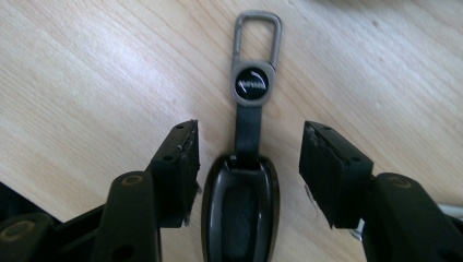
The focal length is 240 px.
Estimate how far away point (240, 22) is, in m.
0.112
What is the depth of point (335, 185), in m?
0.073
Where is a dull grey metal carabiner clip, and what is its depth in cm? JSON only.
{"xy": [252, 72], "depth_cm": 11.0}
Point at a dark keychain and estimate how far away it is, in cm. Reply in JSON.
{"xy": [241, 191], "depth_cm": 11.5}
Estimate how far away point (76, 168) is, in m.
0.136
